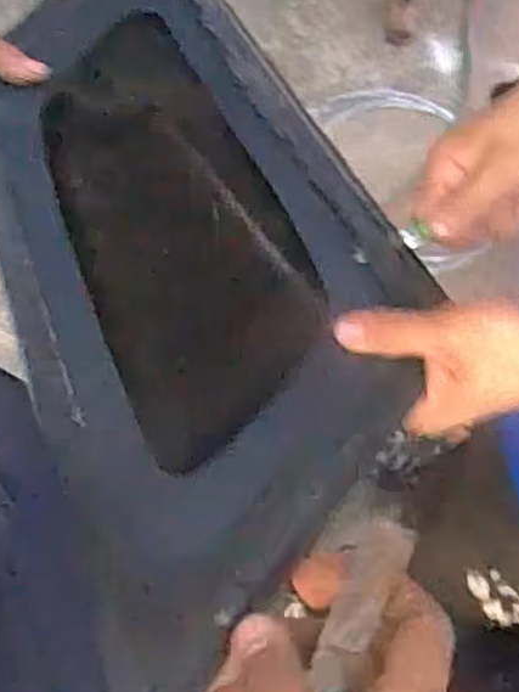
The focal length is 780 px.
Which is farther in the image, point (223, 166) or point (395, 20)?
point (395, 20)

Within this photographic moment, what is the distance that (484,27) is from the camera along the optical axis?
1.943 metres

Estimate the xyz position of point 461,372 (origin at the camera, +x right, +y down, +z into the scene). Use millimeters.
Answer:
(110, 12, 437)

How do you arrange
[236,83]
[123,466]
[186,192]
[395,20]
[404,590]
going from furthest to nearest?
1. [395,20]
2. [236,83]
3. [186,192]
4. [123,466]
5. [404,590]

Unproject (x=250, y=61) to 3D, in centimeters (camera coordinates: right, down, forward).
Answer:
(-0.7, -21.5, 56.4)

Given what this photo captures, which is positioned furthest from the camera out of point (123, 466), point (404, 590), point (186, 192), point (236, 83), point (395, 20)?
point (395, 20)

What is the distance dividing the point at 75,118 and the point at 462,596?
65.3cm

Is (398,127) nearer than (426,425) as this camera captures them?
No

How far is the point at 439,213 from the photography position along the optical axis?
1.602 ft

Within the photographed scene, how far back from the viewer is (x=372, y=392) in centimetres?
44.4

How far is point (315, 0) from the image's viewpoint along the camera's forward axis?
1993mm

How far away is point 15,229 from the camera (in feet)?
1.507

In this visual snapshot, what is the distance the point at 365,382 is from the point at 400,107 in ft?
4.868

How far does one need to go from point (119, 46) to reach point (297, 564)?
0.378 m

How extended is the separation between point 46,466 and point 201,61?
0.322m

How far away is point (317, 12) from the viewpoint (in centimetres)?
193.4

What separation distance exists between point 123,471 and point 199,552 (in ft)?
0.182

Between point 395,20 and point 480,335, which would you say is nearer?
point 480,335

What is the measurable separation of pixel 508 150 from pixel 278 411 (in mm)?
216

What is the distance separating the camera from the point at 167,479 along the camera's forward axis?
0.417 m

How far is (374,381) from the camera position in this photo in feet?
1.467

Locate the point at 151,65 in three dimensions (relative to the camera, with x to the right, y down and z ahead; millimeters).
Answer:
(-81, -209, 557)

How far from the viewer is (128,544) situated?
39.6cm
